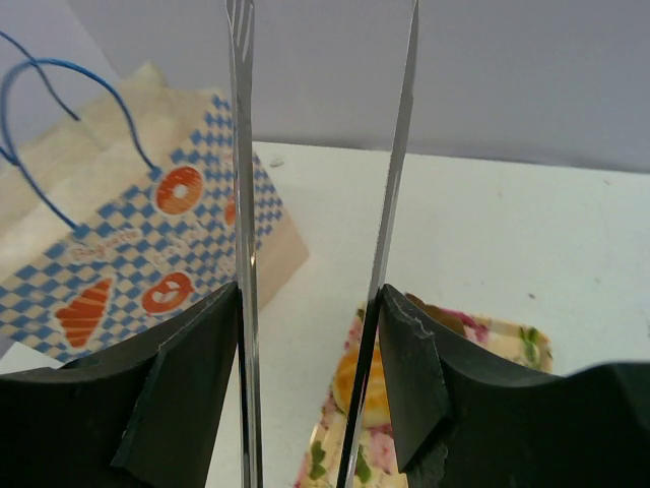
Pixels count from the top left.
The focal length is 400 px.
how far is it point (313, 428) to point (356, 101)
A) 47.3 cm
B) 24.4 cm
A) 47.3 cm
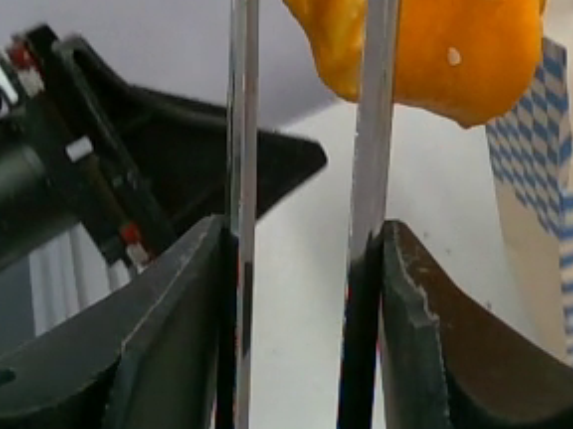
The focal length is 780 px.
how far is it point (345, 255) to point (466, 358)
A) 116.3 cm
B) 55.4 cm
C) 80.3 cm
B) 55.4 cm
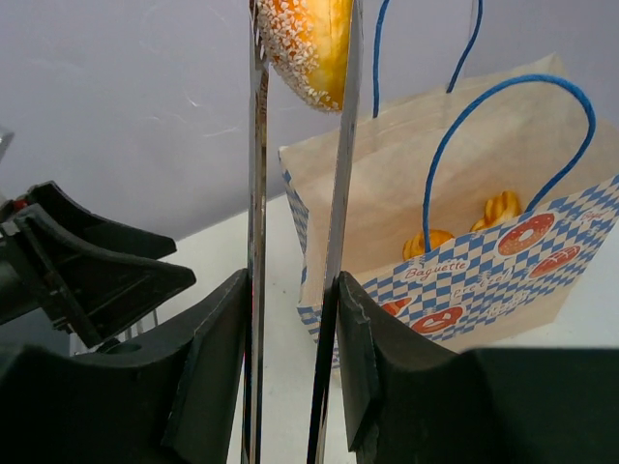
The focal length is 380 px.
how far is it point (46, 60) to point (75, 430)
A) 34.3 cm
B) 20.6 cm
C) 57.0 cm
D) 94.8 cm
C) 57.0 cm
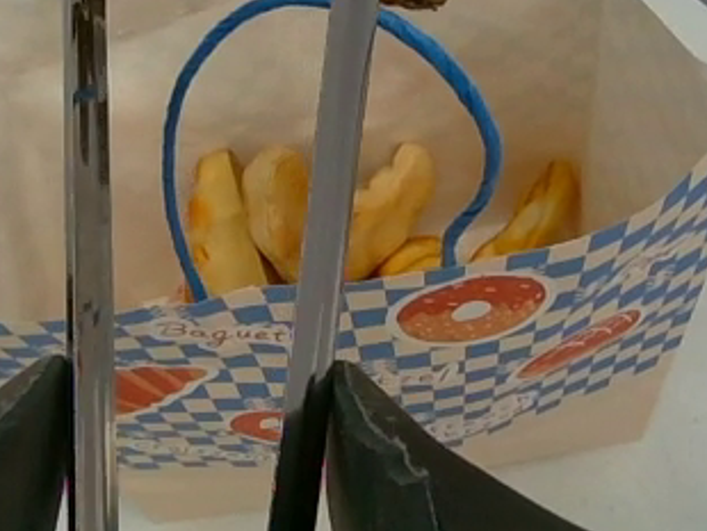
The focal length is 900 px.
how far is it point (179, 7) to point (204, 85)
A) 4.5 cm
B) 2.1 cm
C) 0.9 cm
A) 4.5 cm
